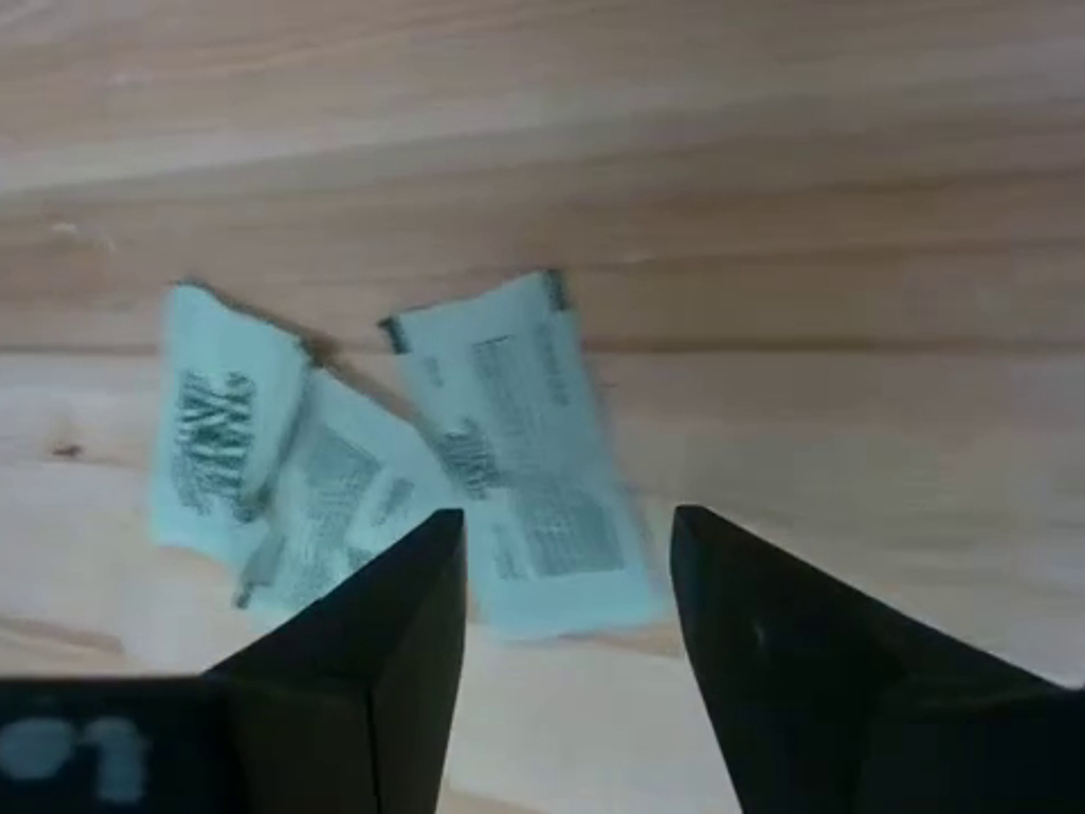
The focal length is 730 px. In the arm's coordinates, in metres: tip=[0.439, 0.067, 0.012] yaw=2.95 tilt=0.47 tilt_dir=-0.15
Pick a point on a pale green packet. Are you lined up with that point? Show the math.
Pale green packet: pixel (236, 360)
Where the gripper would land: (604, 510)
Gap right in the image ≈ -0.071 m
Gap up in the image ≈ 0.019 m
Image right, in the arm's axes = (cos(yaw), sin(yaw)) = (cos(2.95), sin(2.95)) = (-0.982, 0.190)
Image up, in the arm's axes = (-sin(yaw), cos(yaw)) = (-0.190, -0.982)
Move = gap right · image right + gap up · image up = -0.071 · (-0.982, 0.190) + 0.019 · (-0.190, -0.982) = (0.066, -0.032) m
Goal = tip + move = (0.439, 0.067) + (0.066, -0.032) = (0.505, 0.035) m
Distance to move = √(0.066² + (-0.032)²) = 0.073 m
Lined up (within 0.02 m)? 0.073 ≥ 0.02, so no
